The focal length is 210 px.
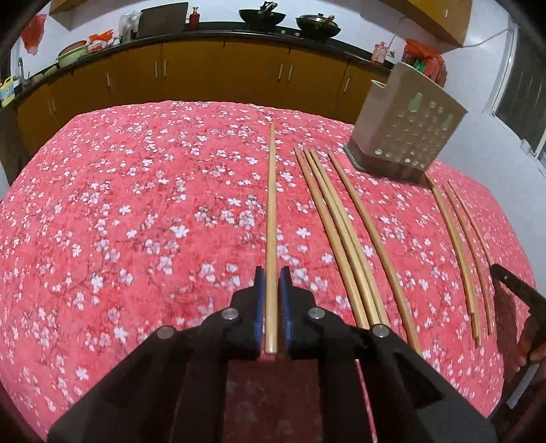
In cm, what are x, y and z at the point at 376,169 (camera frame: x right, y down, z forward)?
(13.2, -6.8, 23.6)

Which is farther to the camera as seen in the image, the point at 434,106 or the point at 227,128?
the point at 227,128

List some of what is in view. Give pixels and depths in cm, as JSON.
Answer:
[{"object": "long pale wooden chopstick", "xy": [272, 218], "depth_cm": 15.4}]

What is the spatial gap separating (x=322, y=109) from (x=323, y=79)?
0.228 m

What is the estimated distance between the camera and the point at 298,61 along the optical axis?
967 mm

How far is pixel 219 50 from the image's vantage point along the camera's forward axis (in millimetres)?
864

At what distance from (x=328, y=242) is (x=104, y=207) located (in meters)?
0.190

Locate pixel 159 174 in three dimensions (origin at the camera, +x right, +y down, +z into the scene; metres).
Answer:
(-0.105, -0.045, 0.172)

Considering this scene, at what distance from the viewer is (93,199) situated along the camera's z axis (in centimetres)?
13.9

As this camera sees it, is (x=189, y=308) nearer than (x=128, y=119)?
Yes

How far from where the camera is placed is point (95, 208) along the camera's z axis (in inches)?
5.28

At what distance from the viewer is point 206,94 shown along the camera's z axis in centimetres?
108.3

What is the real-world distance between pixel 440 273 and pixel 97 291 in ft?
0.953

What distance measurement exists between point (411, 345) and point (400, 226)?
0.391 ft

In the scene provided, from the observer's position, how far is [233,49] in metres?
0.873

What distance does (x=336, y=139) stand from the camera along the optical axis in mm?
278

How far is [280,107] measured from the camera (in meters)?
1.220

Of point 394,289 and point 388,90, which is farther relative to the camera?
point 388,90
